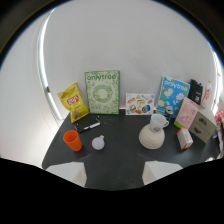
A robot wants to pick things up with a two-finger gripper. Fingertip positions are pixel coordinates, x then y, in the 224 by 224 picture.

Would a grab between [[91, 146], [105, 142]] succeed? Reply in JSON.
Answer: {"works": true}

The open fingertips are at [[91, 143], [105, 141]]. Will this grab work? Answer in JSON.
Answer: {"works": true}

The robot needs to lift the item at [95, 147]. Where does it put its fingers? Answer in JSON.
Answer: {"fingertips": [[90, 146], [106, 142]]}

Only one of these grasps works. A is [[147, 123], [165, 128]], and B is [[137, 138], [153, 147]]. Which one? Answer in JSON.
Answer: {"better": "A", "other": "slips"}

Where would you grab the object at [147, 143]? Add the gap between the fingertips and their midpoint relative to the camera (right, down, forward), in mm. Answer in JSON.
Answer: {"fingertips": [[149, 119], [165, 126]], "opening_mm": 89, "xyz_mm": [212, 49, 365]}

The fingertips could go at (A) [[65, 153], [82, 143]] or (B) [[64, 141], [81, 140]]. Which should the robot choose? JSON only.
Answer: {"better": "B", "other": "slips"}

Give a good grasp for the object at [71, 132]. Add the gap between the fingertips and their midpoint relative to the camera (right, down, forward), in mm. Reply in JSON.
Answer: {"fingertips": [[64, 144], [80, 135]], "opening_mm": 90, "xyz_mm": [-181, 127, 360]}

